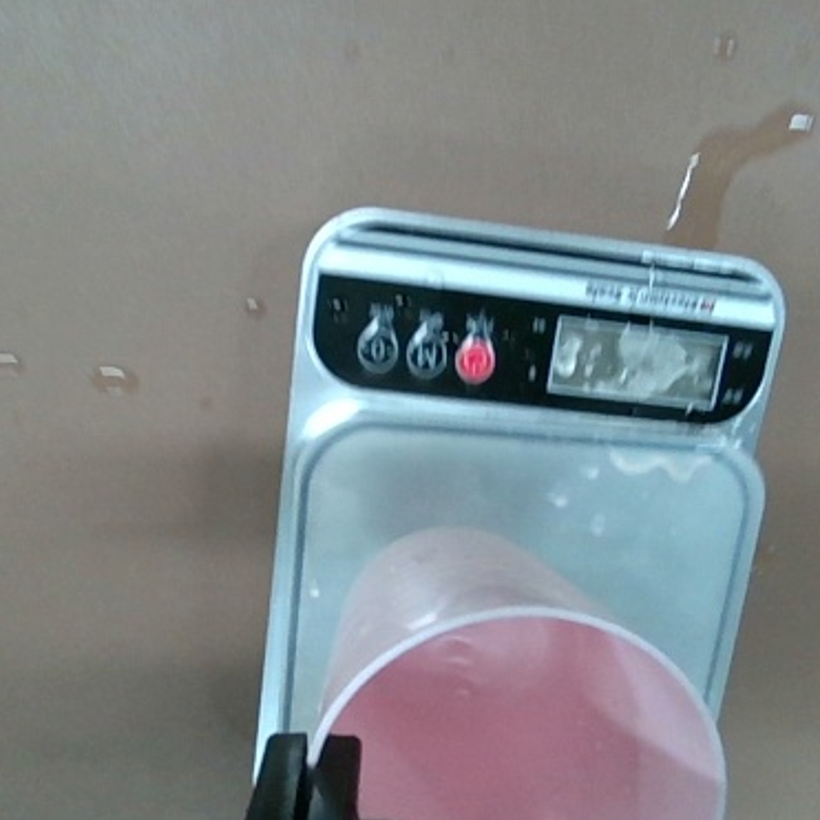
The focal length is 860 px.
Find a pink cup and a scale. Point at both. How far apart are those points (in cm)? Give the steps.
Pink cup: pixel (522, 726), depth ~ 22.1 cm
Scale: pixel (551, 390), depth ~ 26.3 cm
Offset in the image plane ~ 9.2 cm
Depth offset = 26.3 - 22.1 = 4.2 cm
Straight-line distance = sqrt(offset in the image plane**2 + depth offset**2) = sqrt(9.2**2 + 4.2**2) = 10.1 cm
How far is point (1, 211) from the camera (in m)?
0.248
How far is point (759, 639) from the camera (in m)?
0.313
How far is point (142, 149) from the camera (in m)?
0.248
